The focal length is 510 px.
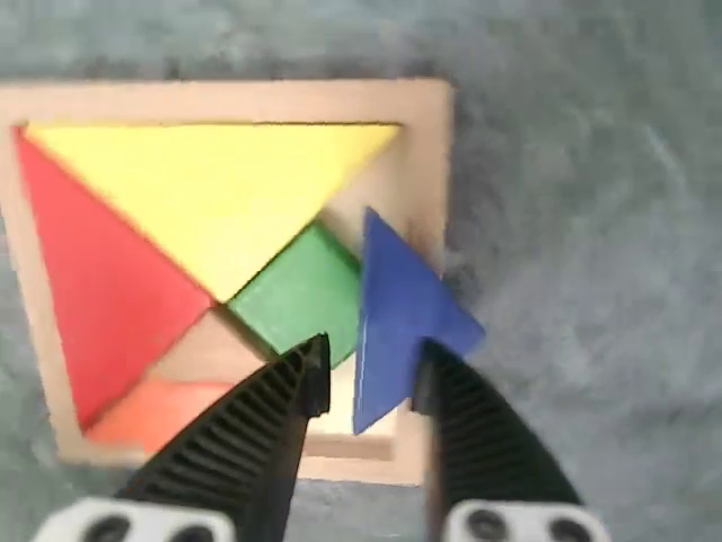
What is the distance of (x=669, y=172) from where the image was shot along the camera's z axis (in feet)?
0.44

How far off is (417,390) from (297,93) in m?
0.08

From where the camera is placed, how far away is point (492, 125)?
133mm

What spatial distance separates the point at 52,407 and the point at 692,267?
0.20m

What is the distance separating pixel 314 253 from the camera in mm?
144

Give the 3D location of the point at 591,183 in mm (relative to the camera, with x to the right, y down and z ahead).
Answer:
(63, -21, 136)

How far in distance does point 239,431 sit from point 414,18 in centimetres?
10.2

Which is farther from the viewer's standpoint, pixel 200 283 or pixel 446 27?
pixel 200 283

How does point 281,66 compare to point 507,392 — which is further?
point 507,392

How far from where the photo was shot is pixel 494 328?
153 millimetres

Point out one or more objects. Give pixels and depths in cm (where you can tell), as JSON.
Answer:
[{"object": "green square", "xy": [296, 300], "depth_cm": 15.1}, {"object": "dark blue triangle", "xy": [398, 307]}]

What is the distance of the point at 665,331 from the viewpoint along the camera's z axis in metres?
0.15

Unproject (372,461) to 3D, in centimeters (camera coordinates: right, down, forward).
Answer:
(0.6, 6.2, 16.2)

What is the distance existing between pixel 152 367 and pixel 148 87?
8.3 centimetres

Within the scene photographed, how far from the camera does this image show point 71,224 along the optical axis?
0.478 feet

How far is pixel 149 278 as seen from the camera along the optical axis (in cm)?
14.9

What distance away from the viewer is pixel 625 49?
124 mm
